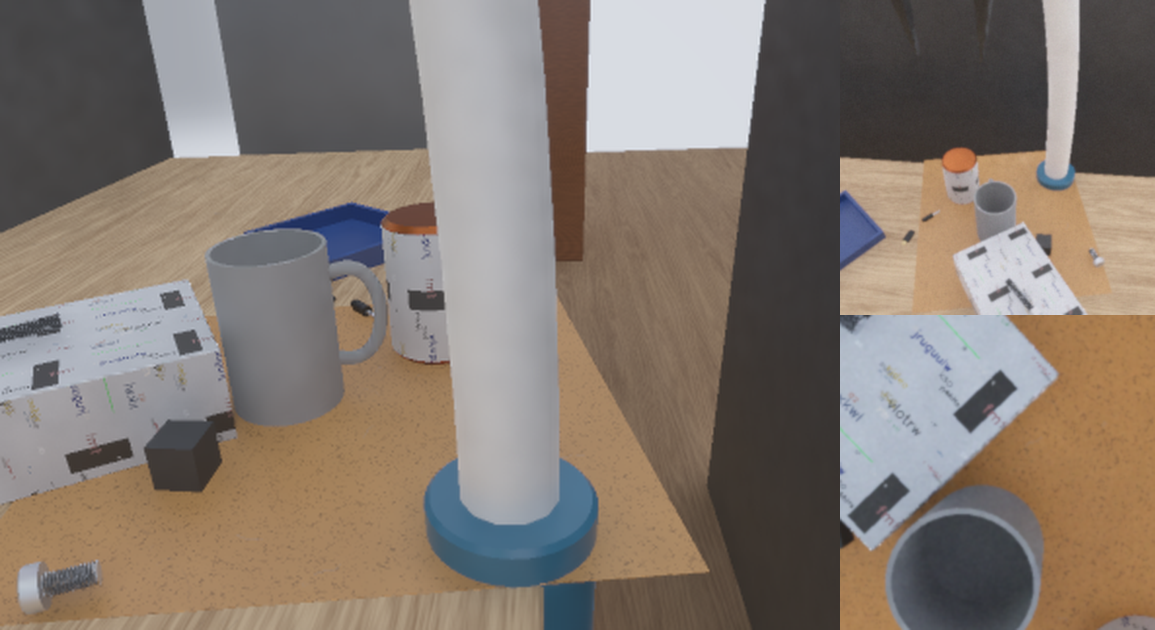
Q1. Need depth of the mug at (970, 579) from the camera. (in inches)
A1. around 20.9 inches

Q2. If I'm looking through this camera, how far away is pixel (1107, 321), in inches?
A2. around 20.3 inches

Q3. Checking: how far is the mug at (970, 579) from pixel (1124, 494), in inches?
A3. around 4.4 inches

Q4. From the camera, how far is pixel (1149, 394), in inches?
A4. around 20.3 inches

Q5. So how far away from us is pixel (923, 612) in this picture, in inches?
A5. around 18.2 inches

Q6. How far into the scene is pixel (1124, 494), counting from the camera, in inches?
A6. around 20.6 inches

